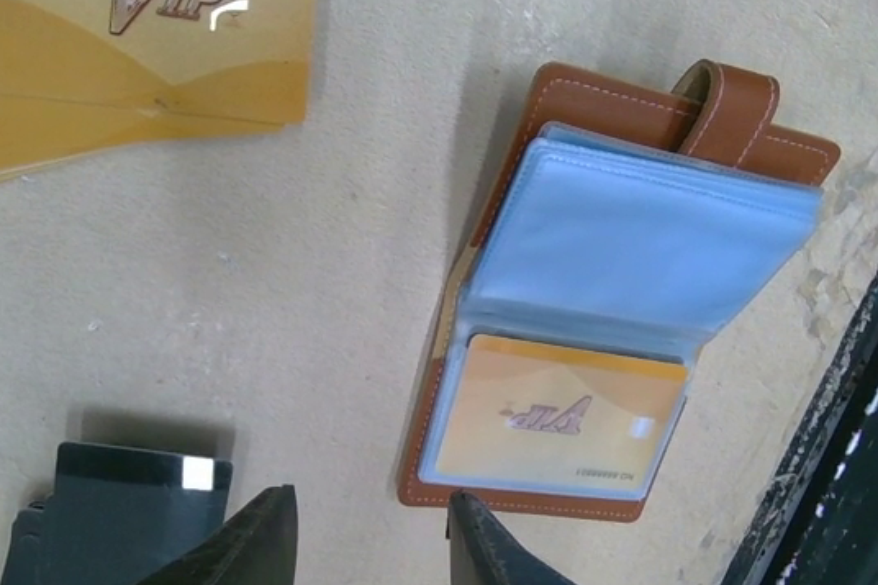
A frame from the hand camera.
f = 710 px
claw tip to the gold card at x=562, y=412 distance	12 cm
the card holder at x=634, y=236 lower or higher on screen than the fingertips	higher
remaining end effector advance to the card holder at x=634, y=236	9 cm
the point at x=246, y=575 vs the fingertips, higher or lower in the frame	lower
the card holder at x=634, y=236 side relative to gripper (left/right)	right
